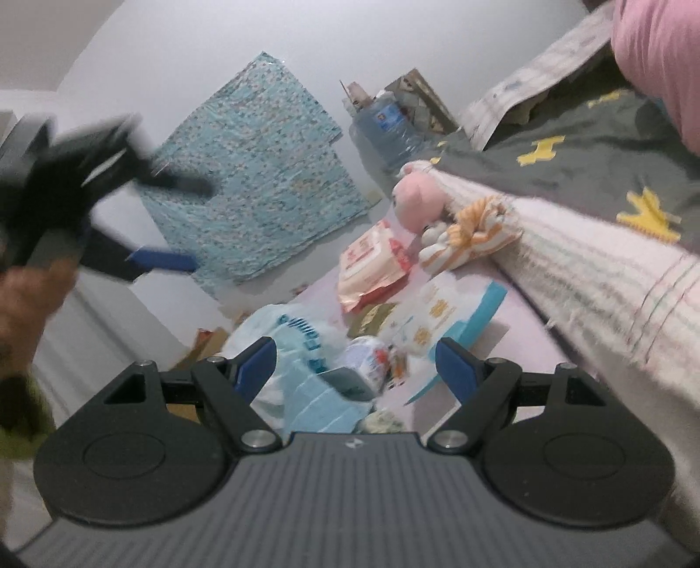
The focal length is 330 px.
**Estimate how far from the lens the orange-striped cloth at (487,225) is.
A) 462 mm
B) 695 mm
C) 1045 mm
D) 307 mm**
D

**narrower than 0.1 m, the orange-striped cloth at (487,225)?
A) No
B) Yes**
B

